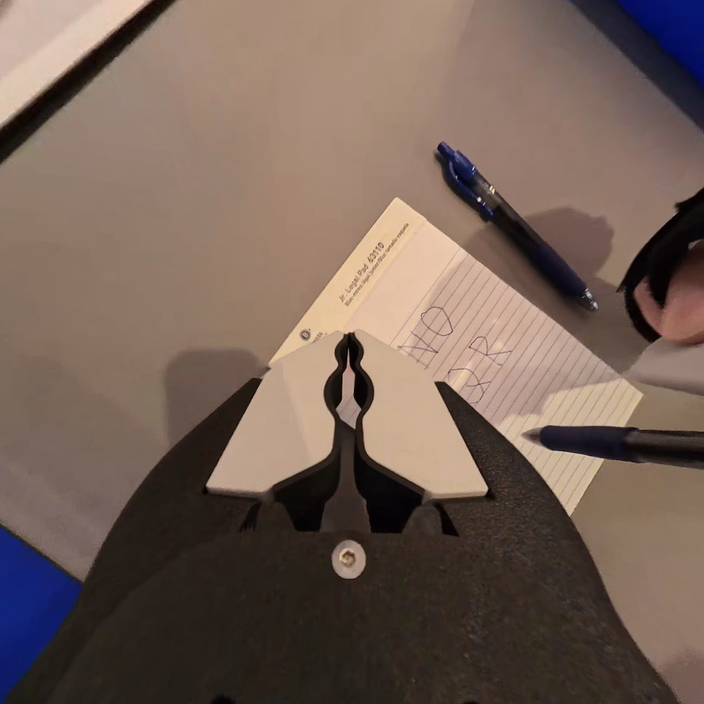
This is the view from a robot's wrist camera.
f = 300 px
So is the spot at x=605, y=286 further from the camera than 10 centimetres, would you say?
Yes.
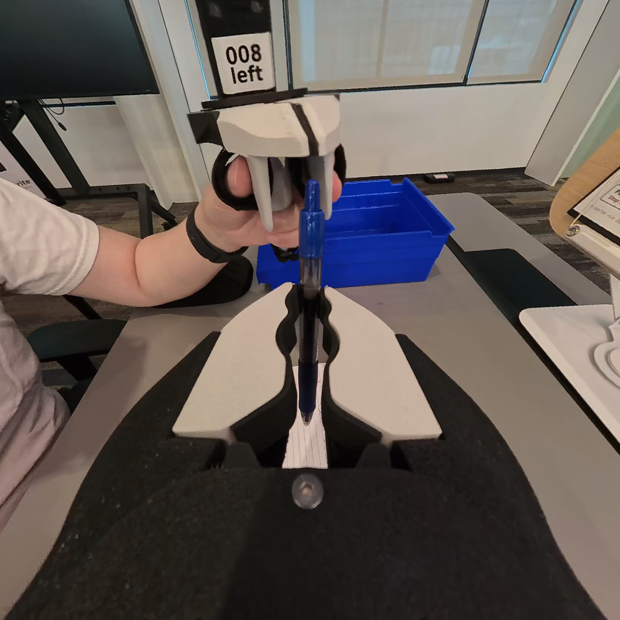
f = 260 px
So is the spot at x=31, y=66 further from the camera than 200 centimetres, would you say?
No.
